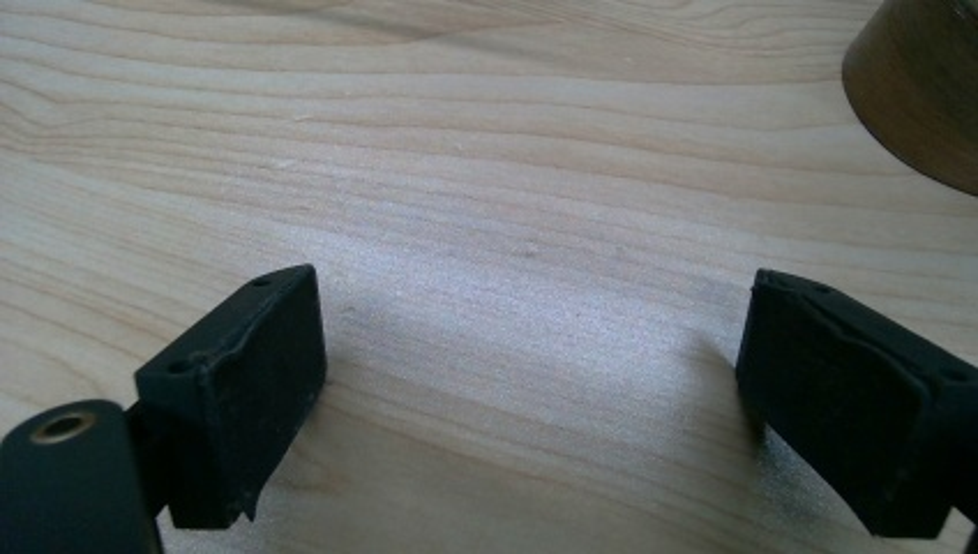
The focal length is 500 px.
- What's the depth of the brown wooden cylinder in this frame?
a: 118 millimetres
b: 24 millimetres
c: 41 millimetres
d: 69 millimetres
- a
